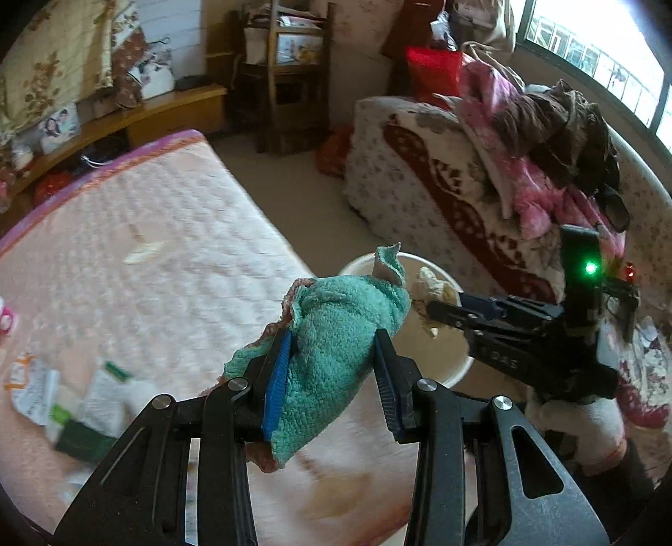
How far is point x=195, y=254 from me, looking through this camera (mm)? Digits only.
311

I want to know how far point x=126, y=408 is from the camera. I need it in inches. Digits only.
6.2

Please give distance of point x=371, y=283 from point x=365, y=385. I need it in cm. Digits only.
15.0

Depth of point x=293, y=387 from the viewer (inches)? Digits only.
3.7

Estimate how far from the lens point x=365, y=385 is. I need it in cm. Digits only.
24.6

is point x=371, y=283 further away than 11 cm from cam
yes

